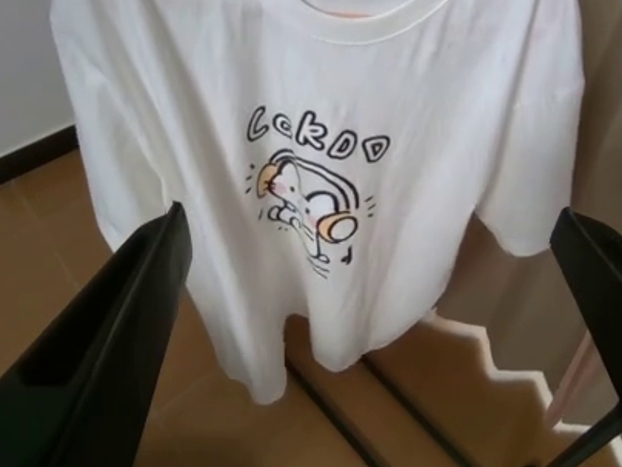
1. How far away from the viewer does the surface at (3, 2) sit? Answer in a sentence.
The scene depth at the surface at (3, 2) is 144.1 cm.
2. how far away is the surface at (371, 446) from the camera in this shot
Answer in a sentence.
In this image, the depth of the surface at (371, 446) is roughly 111.6 cm.
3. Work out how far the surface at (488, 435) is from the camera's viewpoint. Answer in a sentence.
The distance between the lens and the surface at (488, 435) is 110.7 cm.
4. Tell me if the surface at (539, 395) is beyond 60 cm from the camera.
Yes
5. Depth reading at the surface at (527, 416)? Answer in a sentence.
The surface at (527, 416) lies at roughly 112.4 cm from the camera.
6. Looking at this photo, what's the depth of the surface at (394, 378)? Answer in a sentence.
The surface at (394, 378) appears at a camera distance of 120.7 cm.
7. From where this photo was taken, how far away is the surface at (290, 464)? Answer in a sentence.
The range from the camera to the surface at (290, 464) is 111.1 cm.
